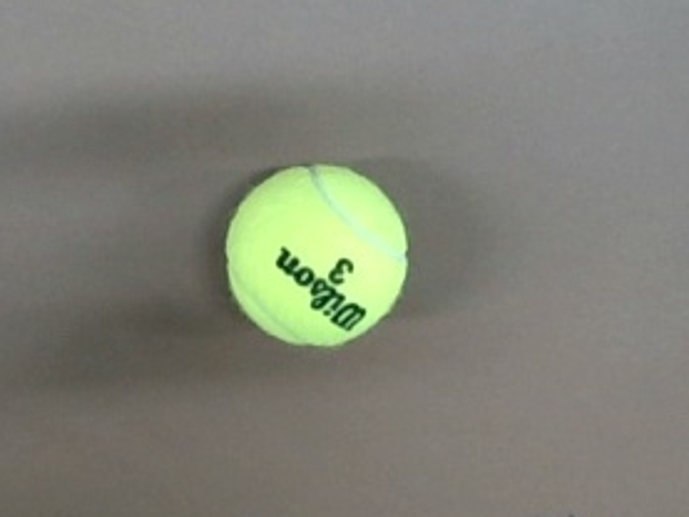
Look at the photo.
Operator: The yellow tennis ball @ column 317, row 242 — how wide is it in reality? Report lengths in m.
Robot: 0.065
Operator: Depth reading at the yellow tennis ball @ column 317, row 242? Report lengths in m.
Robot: 0.338
